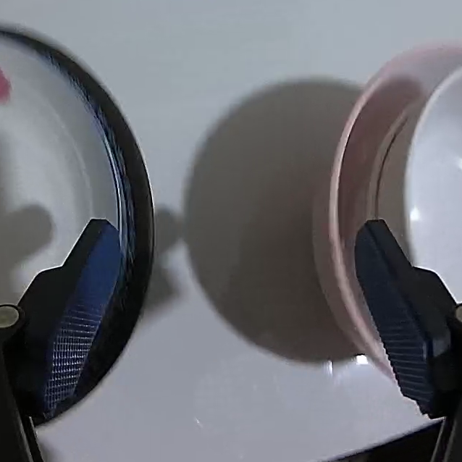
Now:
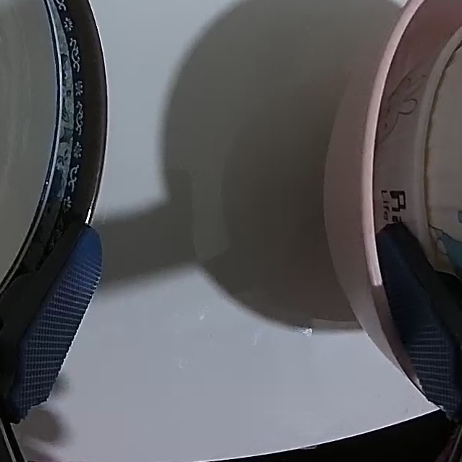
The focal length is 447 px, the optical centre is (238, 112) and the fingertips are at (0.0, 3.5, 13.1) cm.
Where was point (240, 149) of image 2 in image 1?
[245, 226]
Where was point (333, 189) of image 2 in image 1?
[320, 256]
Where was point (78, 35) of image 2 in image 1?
[121, 145]
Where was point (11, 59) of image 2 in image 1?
[69, 168]
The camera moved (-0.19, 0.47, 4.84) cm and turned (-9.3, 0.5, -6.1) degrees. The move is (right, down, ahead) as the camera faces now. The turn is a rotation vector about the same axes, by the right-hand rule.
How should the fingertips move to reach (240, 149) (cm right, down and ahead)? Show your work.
In image 1: (245, 226)
Lens distortion: small
Corrected for the turn = (245, 226) rotated by (9.3, -0.5, 6.1) degrees = (233, 151)
Parallax in x = 233 − 240 = -7 px, too small to triangulate
Depth ≈ 17.7 cm
Right of the camera = (x − centre x) × depth / focal length = (240 − 238) × 17.7 / 447 = 0.1 cm
Down from the camera = (y − centre y) × depth / focal length = (149 − 112) × 17.7 / 447 = 1.5 cm
From the fingertips = (right, down, depth) − fingertips = (0.1, 1.5, 17.7) − (0.0, 3.5, 13.1) = (0.1, -2.0, 4.6) cm
Would the fingertips close on that exact spot? no
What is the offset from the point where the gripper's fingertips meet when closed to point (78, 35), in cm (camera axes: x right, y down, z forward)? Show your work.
In image 1: (121, 145)
Lens distortion: too large to triangulate
Depth ≈ 13.6 cm
Right of the camera ≈ -5.1 cm
Down from the camera ≈ -2.5 cm
From the fingertips = (right, down, depth) − fingertips = (-5.1, -2.5, 13.6) − (0.0, 3.5, 13.1) = (-5.1, -6.0, 0.5) cm
Would the fingertips close on that exact spot? no
